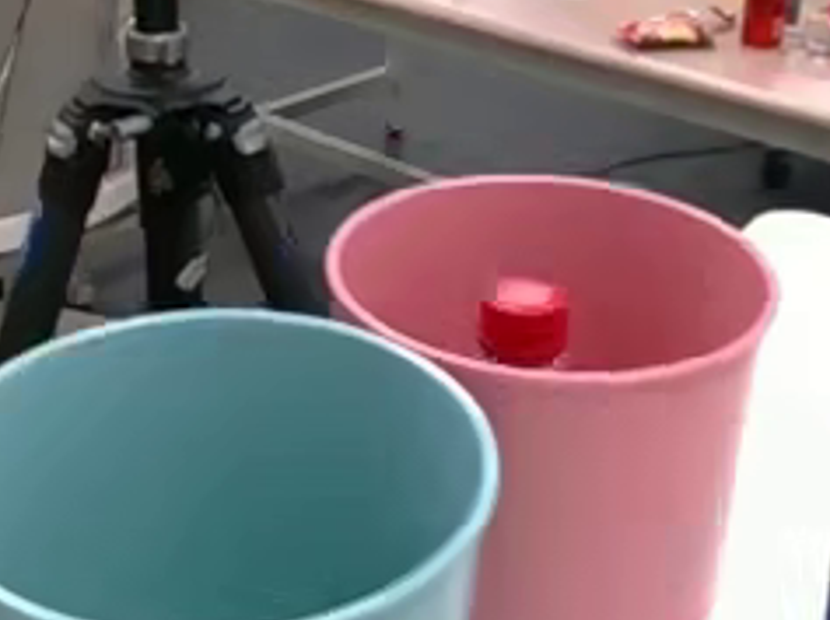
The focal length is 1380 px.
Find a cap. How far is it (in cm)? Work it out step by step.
Pixel: (520, 324)
Endpoints: (481, 322), (569, 322)
Span in pixels = 569 - 481 = 88 px
Physical span: about 3.2 cm
Depth = focal length * physical span / span in pixels = 1380 * 3.2 / 88 = 50.2 cm
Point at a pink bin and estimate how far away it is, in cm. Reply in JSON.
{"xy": [593, 597], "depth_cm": 47.3}
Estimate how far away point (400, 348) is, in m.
0.445
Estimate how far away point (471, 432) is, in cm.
41.1
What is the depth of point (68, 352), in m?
0.447
